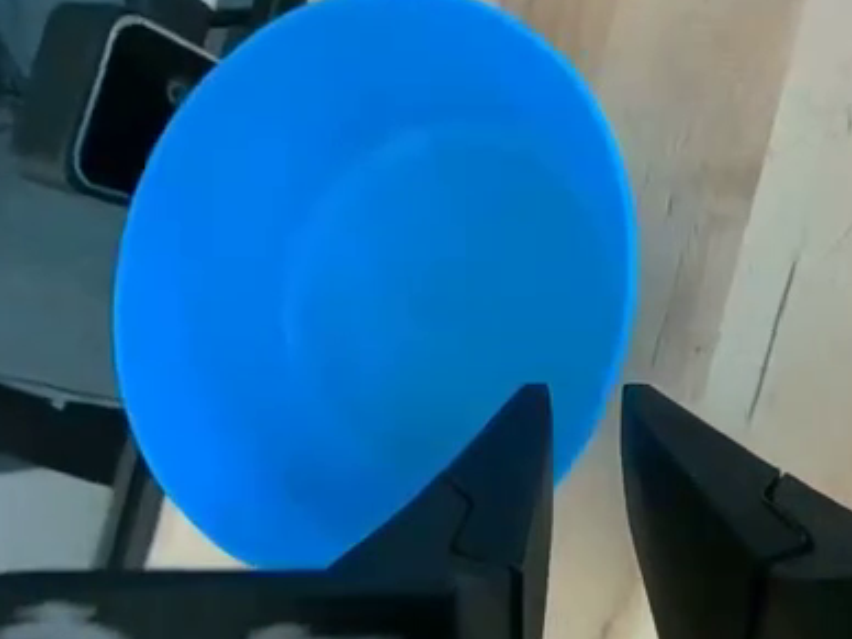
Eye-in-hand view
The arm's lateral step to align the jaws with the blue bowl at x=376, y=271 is 1.7 in left.
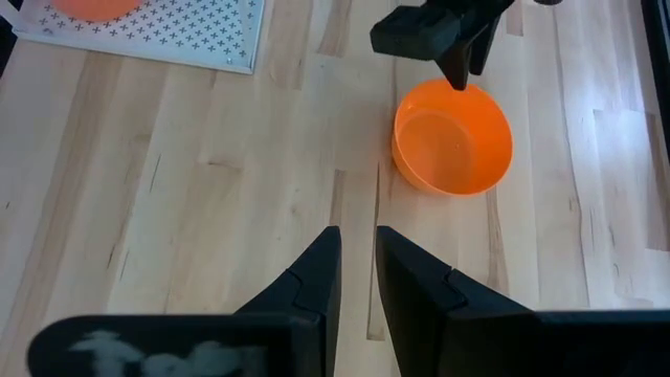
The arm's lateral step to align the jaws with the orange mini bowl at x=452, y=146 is 4.6 in right.
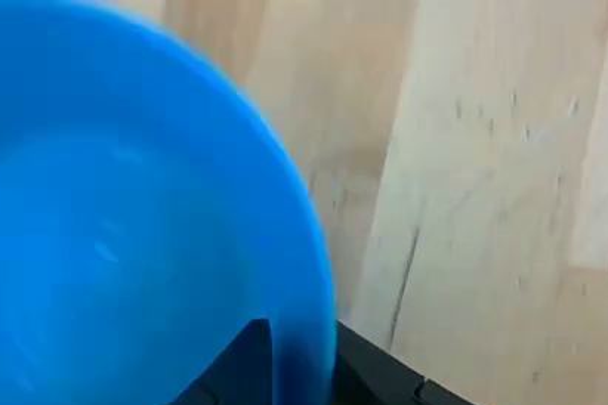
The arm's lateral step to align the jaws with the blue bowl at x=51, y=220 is 2.7 in left.
